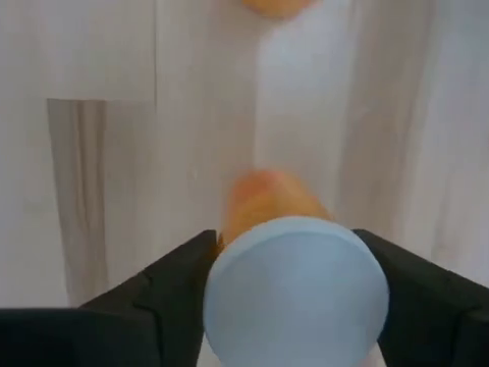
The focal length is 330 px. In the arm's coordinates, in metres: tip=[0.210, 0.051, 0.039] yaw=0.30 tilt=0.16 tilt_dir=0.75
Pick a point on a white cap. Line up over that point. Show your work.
White cap: pixel (295, 295)
Going straight down, the gripper lands at: (283, 241)
Offset right in the picture: about -0.003 m
Offset up in the picture: about -0.003 m
Picture right, in the arm's axes = (cos(yaw), sin(yaw)) = (cos(0.30), sin(0.30)) = (0.955, 0.296)
Picture up, in the arm's axes = (-sin(yaw), cos(yaw)) = (-0.296, 0.955)
Move = offset right * picture right + offset up * picture up = -0.003 * (0.955, 0.296) + (-0.003) * (-0.296, 0.955) = (-0.002, -0.004) m
Target = tip + move = (0.210, 0.051) + (-0.002, -0.004) = (0.208, 0.047) m
Length of the move = sqrt((-0.002)^2 + (-0.004)^2) = 0.004 m
Lined up before the move (within 0.02 m)? 0.004 < 0.02, so yes
